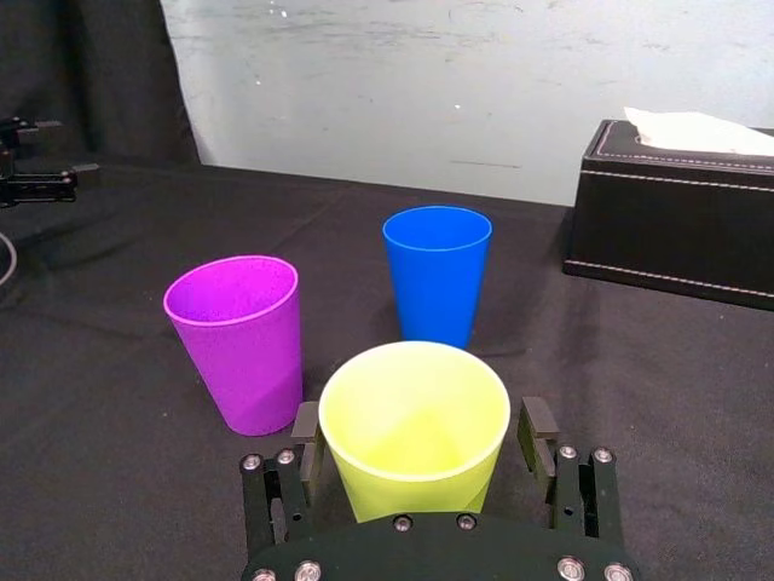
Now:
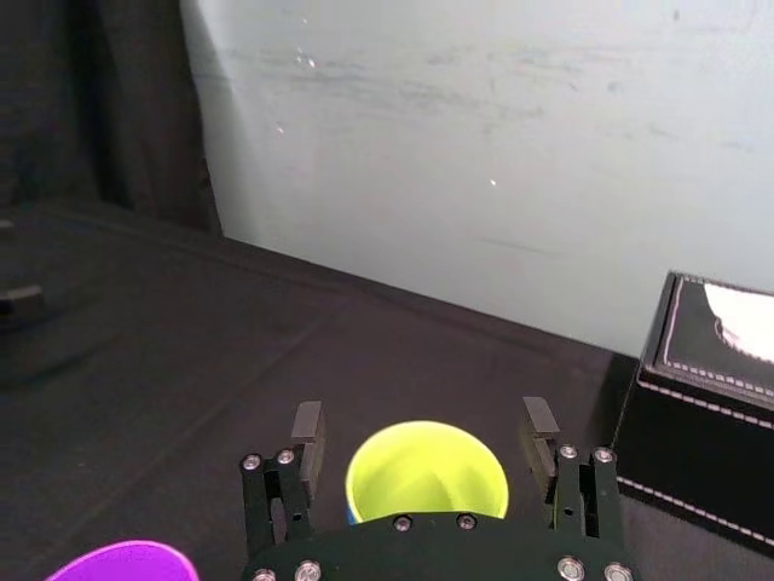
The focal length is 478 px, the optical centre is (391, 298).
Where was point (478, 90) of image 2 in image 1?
[437, 21]
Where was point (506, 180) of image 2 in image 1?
[468, 103]
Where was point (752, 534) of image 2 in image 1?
[670, 278]
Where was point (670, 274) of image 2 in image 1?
[603, 121]
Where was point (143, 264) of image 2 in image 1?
[154, 189]
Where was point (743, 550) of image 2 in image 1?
[665, 294]
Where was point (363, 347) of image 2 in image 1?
[364, 220]
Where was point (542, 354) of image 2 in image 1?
[511, 212]
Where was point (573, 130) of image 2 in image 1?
[523, 48]
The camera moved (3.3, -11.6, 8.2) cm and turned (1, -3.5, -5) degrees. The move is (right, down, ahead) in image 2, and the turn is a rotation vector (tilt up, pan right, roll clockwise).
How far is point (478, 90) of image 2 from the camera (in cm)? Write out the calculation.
In image 1: (437, 21)
Lens distortion: small
Without the rotation = (437, 21) rotated by (-1, 3.5, 5) degrees = (490, 36)
Shift in y = 36 − 90 = -54 px
Pixels from centre = 36 − 298 = -262 px
Depth = (focal length × move down − pixels from centre × move ahead) ÷ shift = (478 × (-11.6) − (-262) × 8.2) ÷ (-54) = (-5544.8 − (-2148.4)) ÷ (-54) = -3396.4 ÷ (-54) = 62.9 cm
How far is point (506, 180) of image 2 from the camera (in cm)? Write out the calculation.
In image 1: (468, 103)
Lens distortion: small
Without the rotation = (468, 103) rotated by (-1, 3.5, 5) degrees = (514, 119)
Shift in y = 119 − 180 = -61 px
Pixels from centre = 119 − 298 = -179 px
Depth = (focal length × move down − pixels from centre × move ahead) ÷ shift = (478 × (-11.6) − (-179) × 8.2) ÷ (-61) = (-5544.8 − (-1467.8)) ÷ (-61) = -4077 ÷ (-61) = 66.8 cm
